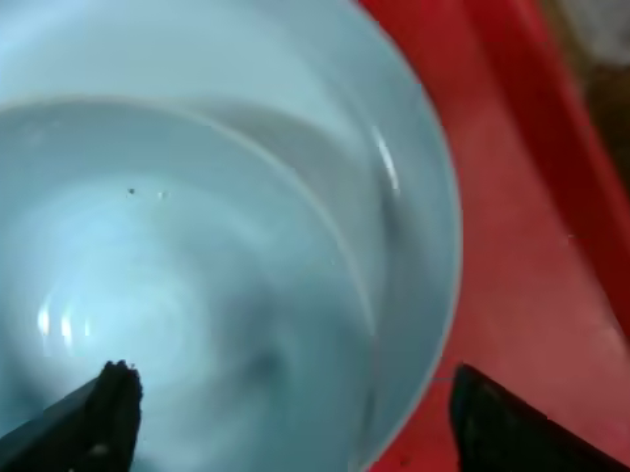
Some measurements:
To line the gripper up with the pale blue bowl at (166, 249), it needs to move 42 millimetres to the left.
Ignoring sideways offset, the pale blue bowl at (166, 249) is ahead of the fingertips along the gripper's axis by 52 millimetres.
